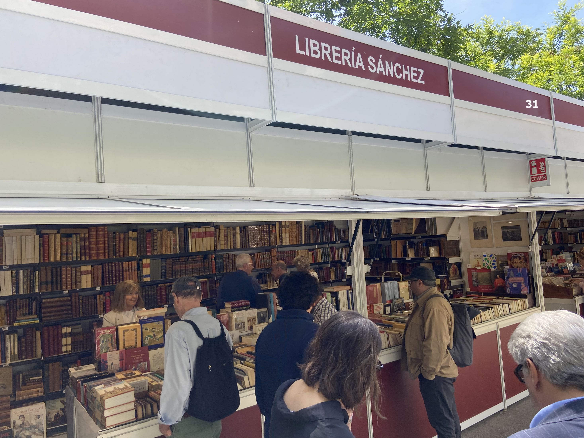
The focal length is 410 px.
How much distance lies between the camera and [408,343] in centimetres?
345

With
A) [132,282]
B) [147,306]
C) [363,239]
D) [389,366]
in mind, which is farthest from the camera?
[363,239]

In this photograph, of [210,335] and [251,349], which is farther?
[251,349]

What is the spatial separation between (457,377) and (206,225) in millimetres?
3671

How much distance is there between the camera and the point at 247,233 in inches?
240

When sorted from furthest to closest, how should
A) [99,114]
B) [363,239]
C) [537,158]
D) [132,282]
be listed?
[363,239], [537,158], [132,282], [99,114]

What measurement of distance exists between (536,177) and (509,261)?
81.0 inches

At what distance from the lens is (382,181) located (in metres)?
4.85

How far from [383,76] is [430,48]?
8.29 meters

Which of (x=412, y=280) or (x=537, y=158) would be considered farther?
(x=537, y=158)

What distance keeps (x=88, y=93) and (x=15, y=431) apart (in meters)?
2.81

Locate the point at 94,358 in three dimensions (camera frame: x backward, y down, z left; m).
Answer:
(-3.38, 1.16, 1.64)

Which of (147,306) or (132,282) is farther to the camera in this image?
(147,306)

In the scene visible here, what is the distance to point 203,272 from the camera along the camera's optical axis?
571 cm

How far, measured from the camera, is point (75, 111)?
295 cm

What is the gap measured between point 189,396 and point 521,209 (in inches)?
126

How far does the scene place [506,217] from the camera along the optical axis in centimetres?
560

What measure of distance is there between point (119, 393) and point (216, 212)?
1312 mm

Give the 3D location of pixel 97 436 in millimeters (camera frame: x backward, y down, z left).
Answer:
(-2420, 1294, 1155)

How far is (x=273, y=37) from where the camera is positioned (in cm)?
379

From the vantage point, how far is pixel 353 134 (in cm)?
461

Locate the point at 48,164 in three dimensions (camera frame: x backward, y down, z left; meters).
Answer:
(-2.82, -0.38, 1.69)

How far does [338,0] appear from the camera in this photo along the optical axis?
1195cm
